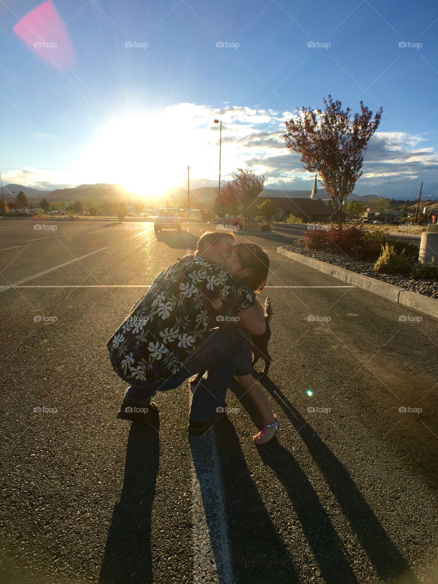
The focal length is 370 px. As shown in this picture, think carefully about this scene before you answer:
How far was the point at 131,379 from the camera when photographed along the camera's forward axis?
2.68m

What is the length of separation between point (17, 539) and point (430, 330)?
5.56 m

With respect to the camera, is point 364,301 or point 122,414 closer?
point 122,414

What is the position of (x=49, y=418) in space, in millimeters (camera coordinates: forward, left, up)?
(2965, 1359, -1012)

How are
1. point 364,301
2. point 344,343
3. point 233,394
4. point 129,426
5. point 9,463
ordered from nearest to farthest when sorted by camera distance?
point 9,463
point 129,426
point 233,394
point 344,343
point 364,301

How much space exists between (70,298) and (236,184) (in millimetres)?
47234

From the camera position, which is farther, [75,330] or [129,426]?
[75,330]

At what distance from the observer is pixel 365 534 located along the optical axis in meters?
1.98

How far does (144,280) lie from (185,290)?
6051 mm

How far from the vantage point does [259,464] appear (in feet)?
8.23

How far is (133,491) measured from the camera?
87.8 inches

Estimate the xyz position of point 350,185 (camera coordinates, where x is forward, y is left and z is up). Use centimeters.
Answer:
(1784, -631, 513)

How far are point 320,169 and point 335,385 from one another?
1639 centimetres

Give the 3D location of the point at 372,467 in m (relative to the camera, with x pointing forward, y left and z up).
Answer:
(2.52, -1.04, -1.19)

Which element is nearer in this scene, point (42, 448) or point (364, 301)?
point (42, 448)

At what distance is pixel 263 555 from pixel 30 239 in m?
19.8

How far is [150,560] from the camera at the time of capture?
1.80 meters

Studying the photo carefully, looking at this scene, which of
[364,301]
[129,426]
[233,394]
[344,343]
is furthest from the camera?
[364,301]

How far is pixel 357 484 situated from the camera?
92.5 inches

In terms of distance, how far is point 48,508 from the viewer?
2.08 metres

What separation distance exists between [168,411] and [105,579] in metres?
1.51

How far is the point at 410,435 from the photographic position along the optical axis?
2914 mm

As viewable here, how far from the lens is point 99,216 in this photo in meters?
78.4
